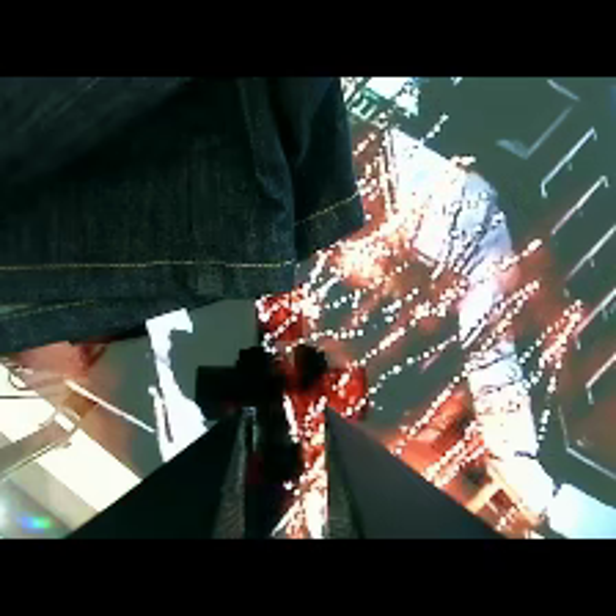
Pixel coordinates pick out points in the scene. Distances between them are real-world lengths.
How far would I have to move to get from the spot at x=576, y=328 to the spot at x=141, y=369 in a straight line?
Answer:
22.0 cm
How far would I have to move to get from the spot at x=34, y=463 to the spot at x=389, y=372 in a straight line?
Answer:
19.1 cm
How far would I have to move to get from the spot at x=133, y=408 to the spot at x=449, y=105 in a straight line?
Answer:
21.9 cm
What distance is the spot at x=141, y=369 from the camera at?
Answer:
32.8 cm
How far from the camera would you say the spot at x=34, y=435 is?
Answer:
33.0 cm
